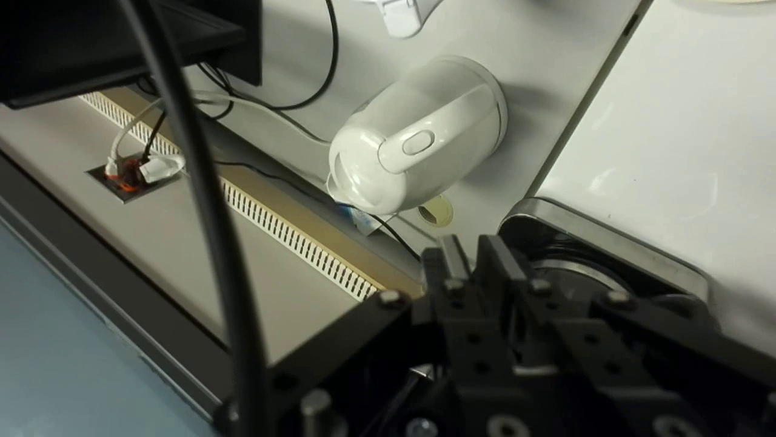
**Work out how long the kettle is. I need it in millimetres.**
259 mm

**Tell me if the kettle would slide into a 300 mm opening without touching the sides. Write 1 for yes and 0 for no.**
1

